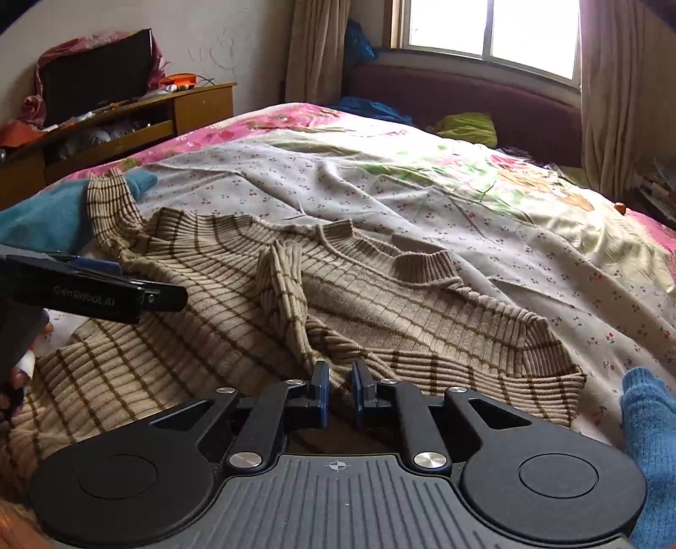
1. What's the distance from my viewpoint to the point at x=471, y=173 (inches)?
25.4 inches
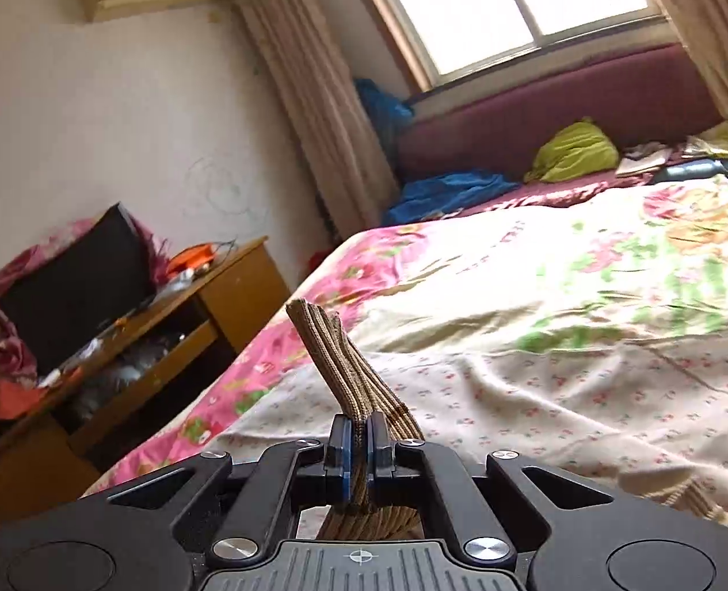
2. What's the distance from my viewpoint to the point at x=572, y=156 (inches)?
61.3 inches
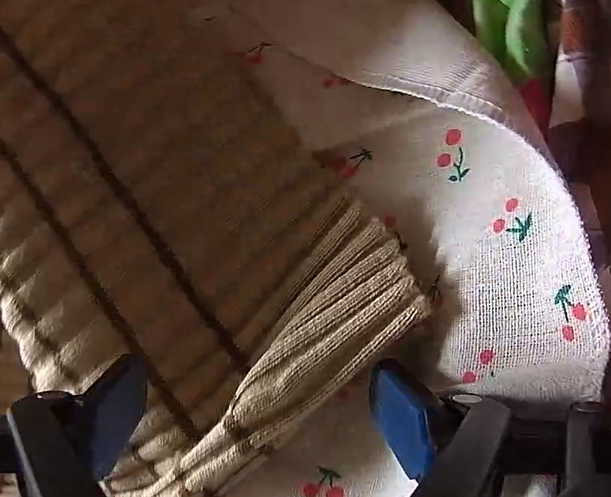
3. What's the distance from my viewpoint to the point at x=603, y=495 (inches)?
2.5 inches
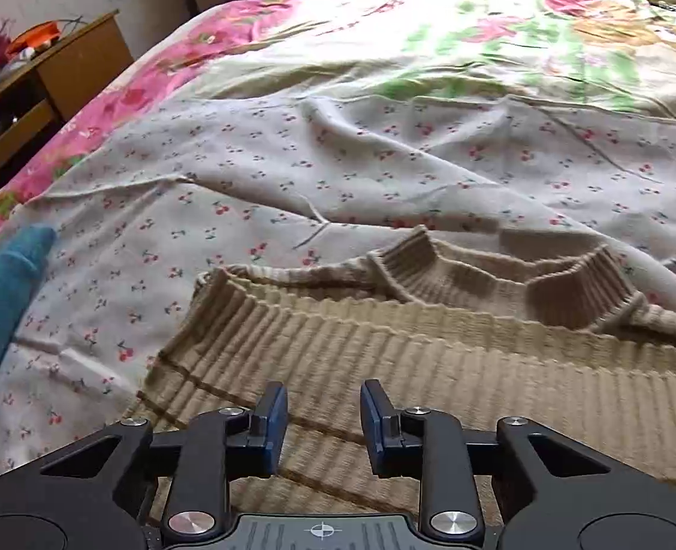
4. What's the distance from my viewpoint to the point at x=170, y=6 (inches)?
74.3 inches
